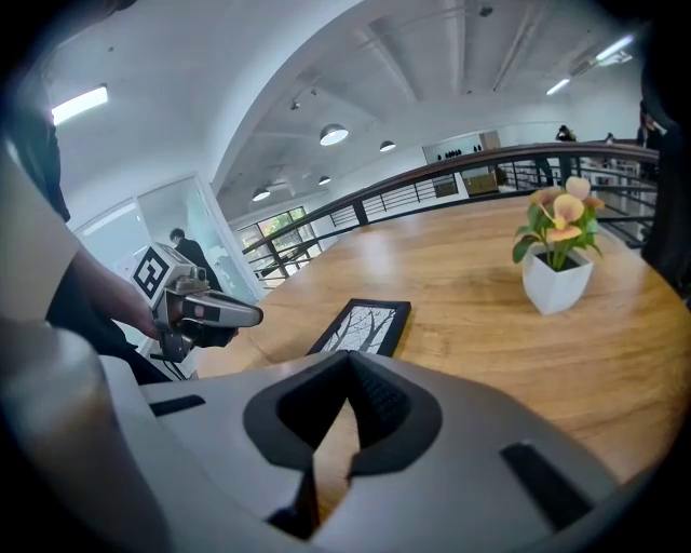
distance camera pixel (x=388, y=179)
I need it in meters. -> Depth: 0.886 m.
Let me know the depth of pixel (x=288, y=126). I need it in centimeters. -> The camera is 262.6 cm from pixel (x=288, y=126).
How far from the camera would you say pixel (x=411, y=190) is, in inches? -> Approximately 196.0 in.
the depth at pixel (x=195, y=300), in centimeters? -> Its depth is about 15.8 cm.
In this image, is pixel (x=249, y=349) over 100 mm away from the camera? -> yes
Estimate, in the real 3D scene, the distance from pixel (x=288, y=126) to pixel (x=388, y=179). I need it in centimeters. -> About 335.1 cm, straight-line.
